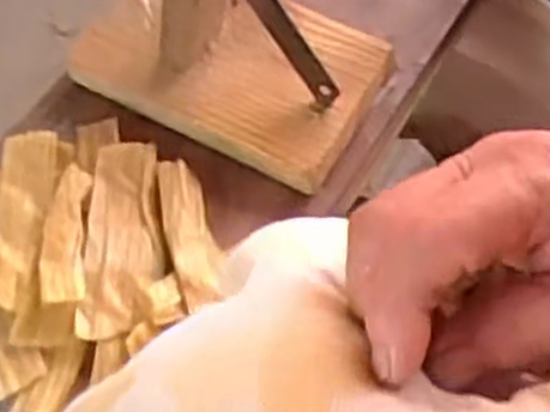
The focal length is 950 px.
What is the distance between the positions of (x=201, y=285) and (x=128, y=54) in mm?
131

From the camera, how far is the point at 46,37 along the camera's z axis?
91.1 cm

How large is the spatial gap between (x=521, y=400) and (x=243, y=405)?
7.4 centimetres

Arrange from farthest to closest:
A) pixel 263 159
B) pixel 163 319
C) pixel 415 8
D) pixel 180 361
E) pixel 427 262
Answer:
1. pixel 415 8
2. pixel 263 159
3. pixel 163 319
4. pixel 180 361
5. pixel 427 262

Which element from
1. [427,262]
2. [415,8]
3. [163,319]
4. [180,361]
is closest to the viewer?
[427,262]

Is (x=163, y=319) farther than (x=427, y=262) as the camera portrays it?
Yes

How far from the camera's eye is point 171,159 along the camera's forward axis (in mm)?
459

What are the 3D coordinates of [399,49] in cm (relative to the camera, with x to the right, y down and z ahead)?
(6.3, -7.9, 48.0)

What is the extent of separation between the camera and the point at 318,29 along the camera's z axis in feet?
1.542

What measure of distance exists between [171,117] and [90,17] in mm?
482

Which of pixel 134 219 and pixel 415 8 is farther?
pixel 415 8

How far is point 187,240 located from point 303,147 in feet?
0.224

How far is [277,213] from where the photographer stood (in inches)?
17.56

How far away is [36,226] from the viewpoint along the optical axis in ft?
1.426

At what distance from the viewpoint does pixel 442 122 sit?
651 millimetres

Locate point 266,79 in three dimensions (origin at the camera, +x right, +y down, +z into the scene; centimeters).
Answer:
(-0.4, -6.2, 46.3)

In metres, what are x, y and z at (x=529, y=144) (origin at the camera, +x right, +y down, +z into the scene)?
(0.071, -0.017, 0.264)

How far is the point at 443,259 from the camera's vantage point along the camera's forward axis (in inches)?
9.66

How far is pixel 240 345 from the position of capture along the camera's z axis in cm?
26.3

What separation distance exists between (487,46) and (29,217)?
29.3 cm

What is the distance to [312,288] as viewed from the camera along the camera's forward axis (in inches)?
11.19

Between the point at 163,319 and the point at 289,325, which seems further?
the point at 163,319

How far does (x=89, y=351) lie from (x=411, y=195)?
0.192m
